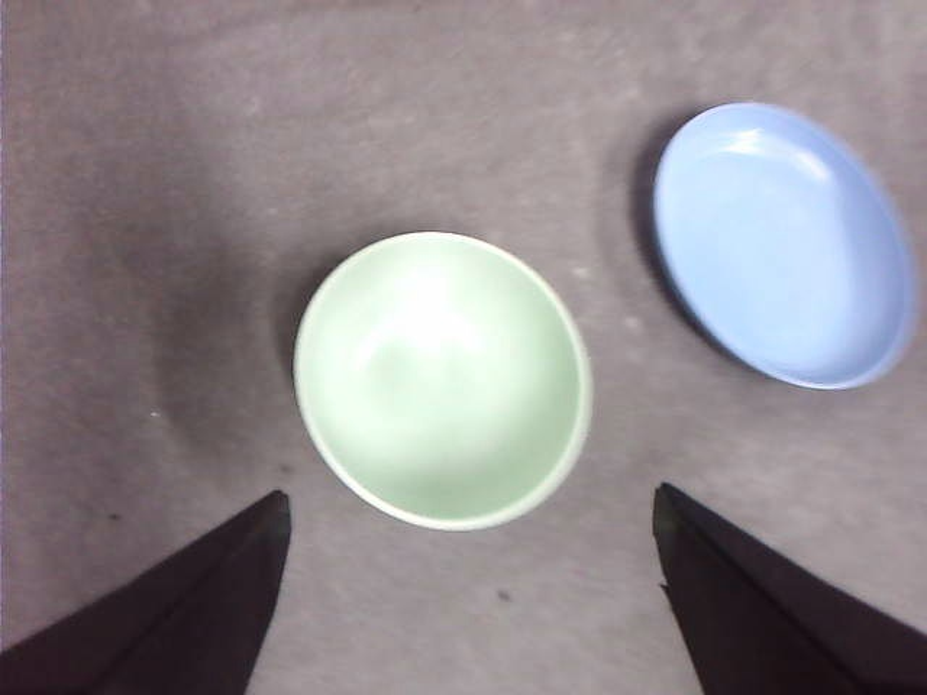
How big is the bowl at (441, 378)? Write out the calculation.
Physical size ~ 13.8 cm
Opposite edges: (373, 243), (511, 519)
Size in pixels = sqrt((511 - 373)**2 + (519 - 243)**2) = 309 px
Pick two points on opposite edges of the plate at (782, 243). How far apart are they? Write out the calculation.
Physical size ~ 20.1 cm
Opposite edges: (686, 122), (880, 374)
Size in pixels = sqrt((880 - 686)**2 + (374 - 122)**2) = 318 px
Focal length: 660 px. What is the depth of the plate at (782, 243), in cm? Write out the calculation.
Depth = focal length * physical size / size in pixels = 660 * 20.1 / 318 = 41.7 cm
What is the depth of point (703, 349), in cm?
41.1
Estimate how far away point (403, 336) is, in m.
0.34
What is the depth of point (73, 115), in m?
0.33
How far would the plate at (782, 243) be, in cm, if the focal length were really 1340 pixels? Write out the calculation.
Depth = focal length * physical size / size in pixels = 1340 * 20.1 / 318 = 84.7 cm
